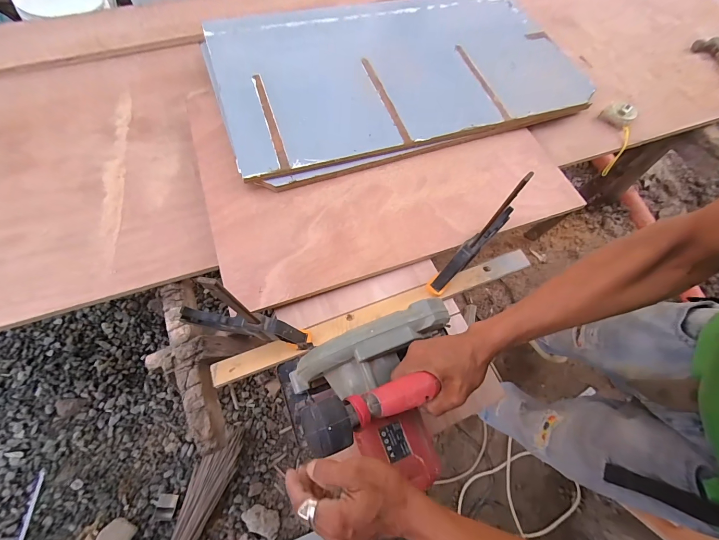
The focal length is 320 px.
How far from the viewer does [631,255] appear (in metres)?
0.328

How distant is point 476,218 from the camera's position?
2.119 ft

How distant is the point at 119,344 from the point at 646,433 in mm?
1364

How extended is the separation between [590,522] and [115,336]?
1.626 m

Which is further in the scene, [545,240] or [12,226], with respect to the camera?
[545,240]

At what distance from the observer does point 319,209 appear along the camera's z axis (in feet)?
2.052

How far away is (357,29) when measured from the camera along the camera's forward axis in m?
0.846

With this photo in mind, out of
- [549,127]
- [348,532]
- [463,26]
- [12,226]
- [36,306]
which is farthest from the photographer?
[463,26]

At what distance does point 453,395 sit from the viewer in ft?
1.174

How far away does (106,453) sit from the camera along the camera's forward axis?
3.067 ft

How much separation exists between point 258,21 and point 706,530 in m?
1.197

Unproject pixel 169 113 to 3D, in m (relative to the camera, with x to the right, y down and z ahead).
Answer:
(-0.452, -0.373, 0.756)

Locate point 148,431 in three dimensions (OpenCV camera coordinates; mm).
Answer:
(-653, 500, 985)

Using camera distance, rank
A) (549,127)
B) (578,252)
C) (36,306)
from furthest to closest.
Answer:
(578,252), (549,127), (36,306)

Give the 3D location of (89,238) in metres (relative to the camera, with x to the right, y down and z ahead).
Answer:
(-0.525, -0.060, 0.619)

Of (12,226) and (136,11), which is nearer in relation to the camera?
(12,226)

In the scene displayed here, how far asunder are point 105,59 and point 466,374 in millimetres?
1122

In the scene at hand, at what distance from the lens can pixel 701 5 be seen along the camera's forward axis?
0.904 metres

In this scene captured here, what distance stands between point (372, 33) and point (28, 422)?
1473 mm

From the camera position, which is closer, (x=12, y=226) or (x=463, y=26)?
(x=12, y=226)

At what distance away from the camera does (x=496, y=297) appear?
1.261 metres

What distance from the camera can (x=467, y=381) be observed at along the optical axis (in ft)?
1.180

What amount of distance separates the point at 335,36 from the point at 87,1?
135.0cm
